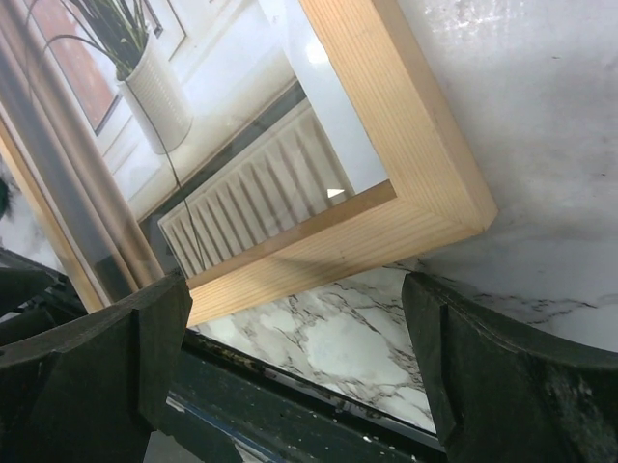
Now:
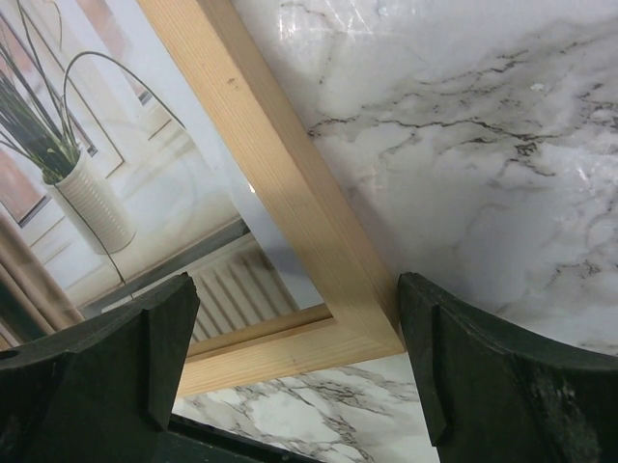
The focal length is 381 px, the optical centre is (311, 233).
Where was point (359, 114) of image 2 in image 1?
out of view
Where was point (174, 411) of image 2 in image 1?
[224, 341]
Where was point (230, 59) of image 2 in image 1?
out of view
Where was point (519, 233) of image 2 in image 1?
out of view
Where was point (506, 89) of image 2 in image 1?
out of view
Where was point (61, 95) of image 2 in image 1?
out of view
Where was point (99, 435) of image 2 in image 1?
on the gripper
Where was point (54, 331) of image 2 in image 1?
[120, 241]
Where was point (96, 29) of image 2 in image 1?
out of view
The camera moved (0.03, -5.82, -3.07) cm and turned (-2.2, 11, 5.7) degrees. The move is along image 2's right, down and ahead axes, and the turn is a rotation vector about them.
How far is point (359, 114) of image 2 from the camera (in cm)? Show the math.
Same point in image 1: out of view, so can't triangulate
Depth ≈ 13.1 cm
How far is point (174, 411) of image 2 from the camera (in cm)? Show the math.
Same point in image 1: (224, 341)
Lens distortion: small
Corrected for the turn = (224, 341) rotated by (2.2, -11, -5.7) degrees = (155, 344)
Disparity in y = 344 − 411 = -67 px
Pixels from centre = 344 − 233 = 111 px
Depth = (focal length × move down − pixels from centre × move ahead) / disparity = (381 × (-5.82) − 111 × (-3.07)) / (-67) = (-2217.42 − (-340.77)) / (-67) = -1876.65 / (-67) = 28.0 cm
